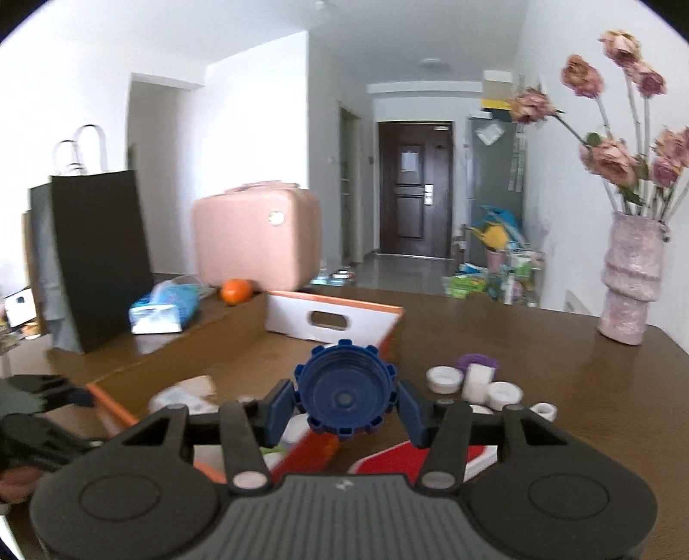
Q1. How much more distant than the spot at pixel (209, 119) is the spot at pixel (181, 217)?
A1. around 0.5 m

Q2. Which object lies further away from the lens, the spot at pixel (293, 365) or the spot at pixel (303, 270)?
A2. the spot at pixel (303, 270)

Q3. In this picture, how far from the camera is the spot at pixel (221, 189)?
A3. around 3.0 m

Q4. 0.3 m: is the spot at pixel (311, 206) farther than that from the camera? (yes/no)
A4. yes

Q5. What's the depth of the spot at pixel (214, 70) in this frame?
A5. around 2.6 m

Q6. Tell me the distance between the spot at pixel (209, 119) and the spot at pixel (214, 70).
A6. around 0.6 m

